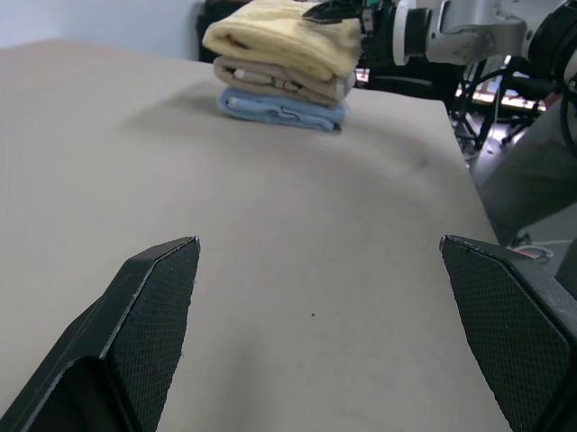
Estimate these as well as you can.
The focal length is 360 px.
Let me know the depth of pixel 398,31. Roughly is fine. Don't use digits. Thirty-seven centimetres
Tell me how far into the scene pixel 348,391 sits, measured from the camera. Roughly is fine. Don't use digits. Sixteen centimetres
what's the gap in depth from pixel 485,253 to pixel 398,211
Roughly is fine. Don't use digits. Twenty-two centimetres
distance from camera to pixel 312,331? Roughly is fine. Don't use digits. Nineteen centimetres
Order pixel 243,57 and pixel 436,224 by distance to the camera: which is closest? Pixel 436,224
